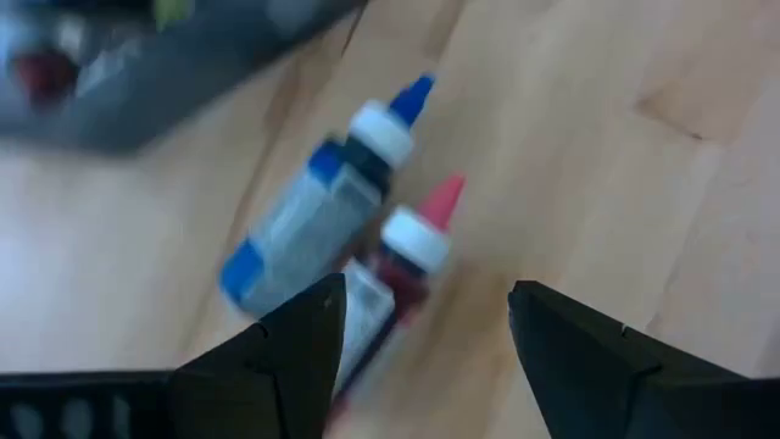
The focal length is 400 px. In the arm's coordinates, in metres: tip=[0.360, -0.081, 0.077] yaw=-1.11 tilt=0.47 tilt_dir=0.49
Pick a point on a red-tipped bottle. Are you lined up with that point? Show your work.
Red-tipped bottle: pixel (385, 276)
Going straight down, the gripper lands at: (421, 286)
Offset right in the image ≈ -0.014 m
Offset up in the image ≈ 0.004 m
Image right, in the arm's axes = (cos(yaw), sin(yaw)) = (cos(-1.11), sin(-1.11)) = (0.445, -0.896)
Image up, in the arm's axes = (-sin(yaw), cos(yaw)) = (0.896, 0.445)
Move = offset right * image right + offset up * image up = -0.014 * (0.445, -0.896) + 0.004 * (0.896, 0.445) = (-0.003, 0.014) m
Goal = tip + move = (0.360, -0.081) + (-0.003, 0.014) = (0.357, -0.067) m
Length of the move = sqrt((-0.003)^2 + 0.014^2) = 0.014 m
Lined up (within 0.02 m)? 0.014 < 0.02, so yes
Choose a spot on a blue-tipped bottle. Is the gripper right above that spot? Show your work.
Blue-tipped bottle: pixel (288, 251)
Going straight down, the gripper lands at: (421, 286)
Offset right in the image ≈ -0.051 m
Offset up in the image ≈ 0.013 m
Image right, in the arm's axes = (cos(yaw), sin(yaw)) = (cos(-1.11), sin(-1.11)) = (0.445, -0.896)
Image up, in the arm's axes = (-sin(yaw), cos(yaw)) = (0.896, 0.445)
Move = offset right * image right + offset up * image up = -0.051 * (0.445, -0.896) + 0.013 * (0.896, 0.445) = (-0.011, 0.051) m
Goal = tip + move = (0.360, -0.081) + (-0.011, 0.051) = (0.349, -0.030) m
Length of the move = sqrt((-0.011)^2 + 0.051^2) = 0.052 m
Lined up (within 0.02 m)? 0.052 >= 0.02, so no
